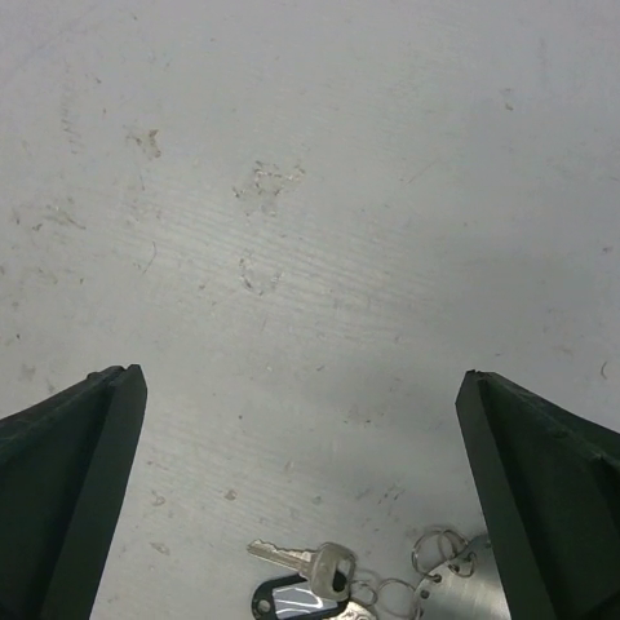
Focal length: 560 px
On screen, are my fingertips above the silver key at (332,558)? yes
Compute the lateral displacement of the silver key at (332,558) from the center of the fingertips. right by 13 millimetres
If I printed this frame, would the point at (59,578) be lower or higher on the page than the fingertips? lower
